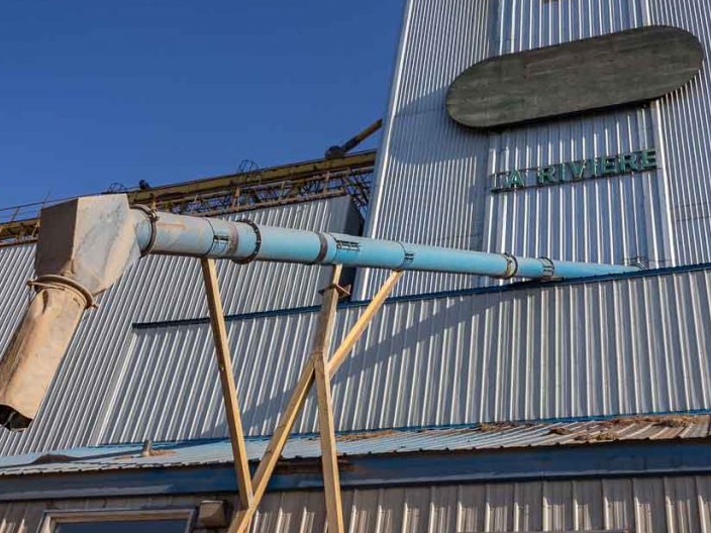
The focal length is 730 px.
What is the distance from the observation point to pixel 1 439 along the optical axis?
72.1 ft

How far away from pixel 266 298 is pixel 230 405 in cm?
1209

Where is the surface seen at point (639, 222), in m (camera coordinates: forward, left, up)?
(17.38, -6.99, 1.08)

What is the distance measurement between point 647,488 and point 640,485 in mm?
80

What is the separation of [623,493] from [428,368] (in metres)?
6.07

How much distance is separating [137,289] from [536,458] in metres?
18.5

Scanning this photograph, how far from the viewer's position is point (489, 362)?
13.0 m

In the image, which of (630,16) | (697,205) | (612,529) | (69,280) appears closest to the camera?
(69,280)

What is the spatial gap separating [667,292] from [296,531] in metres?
7.33

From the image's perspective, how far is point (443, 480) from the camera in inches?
346

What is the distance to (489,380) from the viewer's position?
12.9 meters

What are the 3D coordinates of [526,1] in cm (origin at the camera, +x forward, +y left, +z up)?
(2266, -546, 847)

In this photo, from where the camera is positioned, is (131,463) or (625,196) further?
(625,196)

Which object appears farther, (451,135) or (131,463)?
(451,135)

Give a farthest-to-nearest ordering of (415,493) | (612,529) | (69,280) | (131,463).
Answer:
1. (131,463)
2. (415,493)
3. (612,529)
4. (69,280)

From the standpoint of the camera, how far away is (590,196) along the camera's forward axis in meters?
18.3

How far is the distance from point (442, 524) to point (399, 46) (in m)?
19.1

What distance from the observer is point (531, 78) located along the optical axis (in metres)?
20.7

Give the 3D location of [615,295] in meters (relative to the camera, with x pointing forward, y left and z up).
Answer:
(12.62, -4.62, -0.51)

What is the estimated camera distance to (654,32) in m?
19.5

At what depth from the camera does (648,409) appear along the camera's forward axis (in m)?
11.4

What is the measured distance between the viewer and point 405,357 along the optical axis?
13.9 m

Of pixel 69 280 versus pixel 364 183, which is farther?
pixel 364 183
